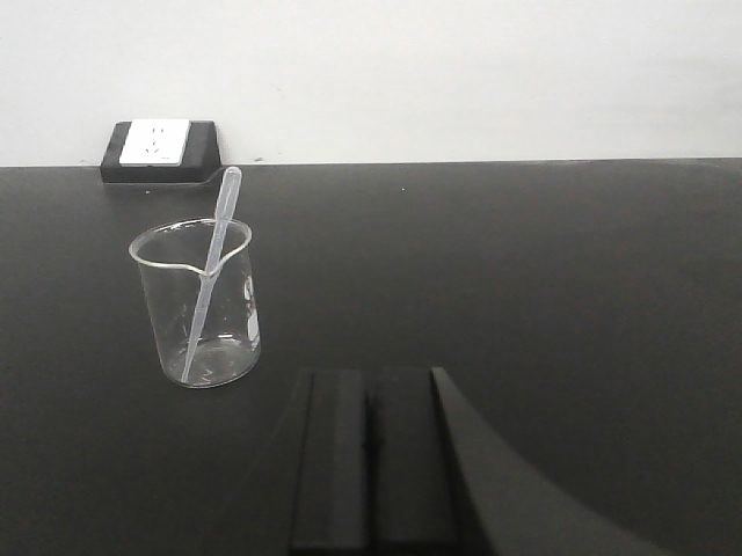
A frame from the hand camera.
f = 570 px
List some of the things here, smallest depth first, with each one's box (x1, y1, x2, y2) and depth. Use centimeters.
- clear glass beaker: [129, 219, 260, 388]; 40.5 cm
- black power outlet box: [100, 120, 221, 184]; 82.0 cm

